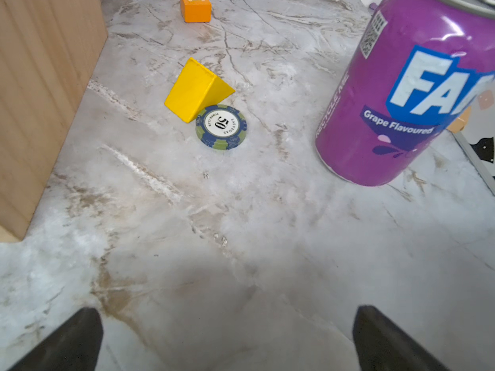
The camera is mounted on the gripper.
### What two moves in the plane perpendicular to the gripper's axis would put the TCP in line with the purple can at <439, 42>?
Right 90 millimeters, then up 81 millimeters

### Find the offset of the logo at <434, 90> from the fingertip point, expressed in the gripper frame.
Right 96 millimeters, then up 62 millimeters, then forward 66 millimeters

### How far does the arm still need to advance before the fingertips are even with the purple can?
Approximately 64 millimeters

